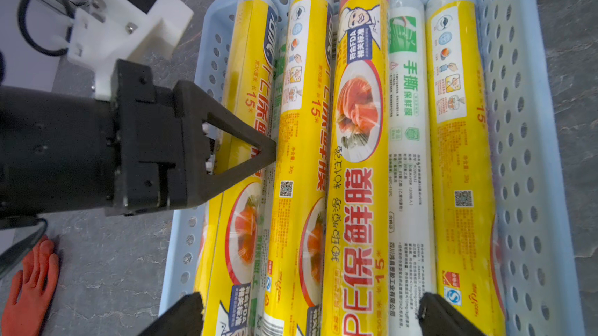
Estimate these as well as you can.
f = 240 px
sideways move needed to align with the green label at <406, 118>? In inches, please.
=> From here, 2.9 in to the right.
The green label at <406, 118>: still ahead of the fingertips after they advance 3 in in the direction they face? (Y/N)
=> Y
What is the vertical displacement of the green label at <406, 118> from the gripper axis in the gripper's own frame? In inches, please.
=> Looks like 1.8 in up.
